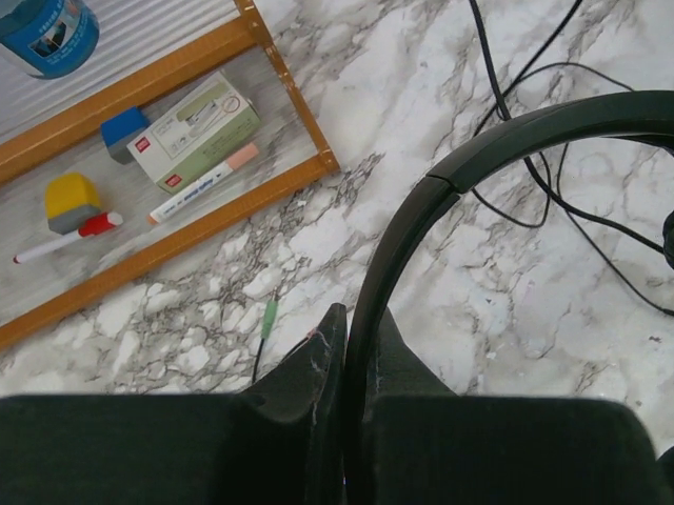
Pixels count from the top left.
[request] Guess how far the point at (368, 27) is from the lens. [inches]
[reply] Estimated at 18.8in.
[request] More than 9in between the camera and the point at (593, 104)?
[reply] no
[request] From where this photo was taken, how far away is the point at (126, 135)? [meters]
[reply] Approximately 0.463m.
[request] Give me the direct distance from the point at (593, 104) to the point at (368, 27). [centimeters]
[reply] Roughly 43.8cm in a straight line.
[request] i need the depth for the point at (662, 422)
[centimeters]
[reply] 32.8cm, roughly.
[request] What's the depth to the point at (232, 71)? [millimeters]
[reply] Depth: 488mm.
